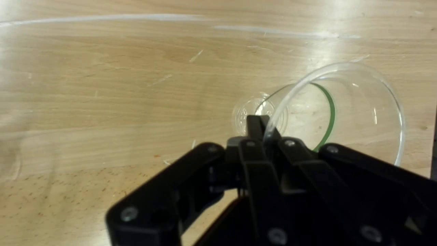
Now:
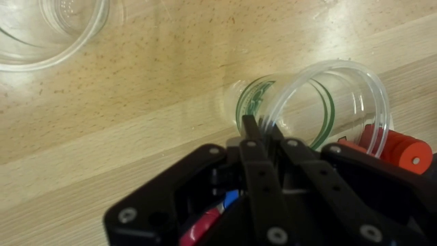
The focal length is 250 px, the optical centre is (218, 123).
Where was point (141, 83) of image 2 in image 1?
[28, 216]
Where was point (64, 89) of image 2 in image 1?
out of view
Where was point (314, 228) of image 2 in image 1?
on the gripper
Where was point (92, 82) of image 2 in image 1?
out of view
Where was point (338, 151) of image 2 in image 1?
on the gripper
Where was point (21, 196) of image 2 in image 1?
out of view
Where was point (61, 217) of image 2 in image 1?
out of view
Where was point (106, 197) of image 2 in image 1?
out of view
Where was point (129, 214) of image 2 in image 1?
on the gripper
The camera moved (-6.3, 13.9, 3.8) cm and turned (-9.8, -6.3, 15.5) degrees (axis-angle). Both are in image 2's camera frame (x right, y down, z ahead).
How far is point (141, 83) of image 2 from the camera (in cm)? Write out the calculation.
Same point in image 1: (28, 216)
Lens distortion: small
Without the rotation = (28, 216) rotated by (9.8, 6.3, -15.5) degrees = (99, 203)
Parallax in y = 203 − 83 = 120 px
Pixels from centre = 203 − 123 = 80 px
Depth = (focal length × move down − pixels from centre × move ahead) ÷ parallax = (250 × 13.9 − 80 × 3.8) ÷ 120 = (3475 − 304) ÷ 120 = 3171 ÷ 120 = 26.4 cm
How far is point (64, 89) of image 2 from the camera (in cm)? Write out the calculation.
Same point in image 1: out of view, so can't triangulate
Depth ≈ 25.7 cm
